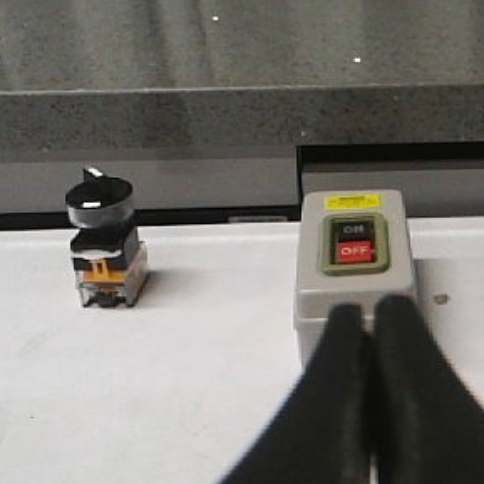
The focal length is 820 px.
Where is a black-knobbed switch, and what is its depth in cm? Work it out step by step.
Position in the image: (104, 242)
Opposite edges: (101, 172), (113, 305)
Apparent size = √((113 - 101)² + (305 - 172)²) = 134 px
Physical size ≈ 7.4 cm
Depth = focal length × physical size / apparent size = 820 × 7.4 / 134 = 45.3 cm
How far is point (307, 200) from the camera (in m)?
0.460
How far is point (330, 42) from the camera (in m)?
0.580
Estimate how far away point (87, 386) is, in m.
0.397
